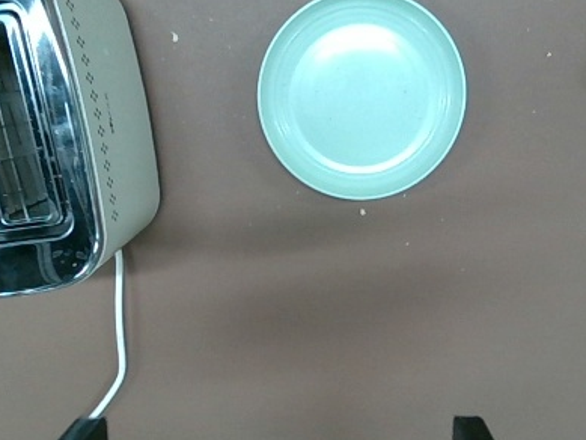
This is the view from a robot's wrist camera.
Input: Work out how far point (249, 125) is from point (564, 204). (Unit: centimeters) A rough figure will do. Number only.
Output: 33
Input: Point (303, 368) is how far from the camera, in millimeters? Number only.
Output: 646
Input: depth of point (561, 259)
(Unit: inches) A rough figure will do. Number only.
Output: 24
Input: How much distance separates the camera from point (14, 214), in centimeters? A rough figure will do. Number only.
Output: 43
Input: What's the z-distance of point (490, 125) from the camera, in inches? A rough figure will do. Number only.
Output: 23
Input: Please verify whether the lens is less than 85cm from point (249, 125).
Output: Yes.
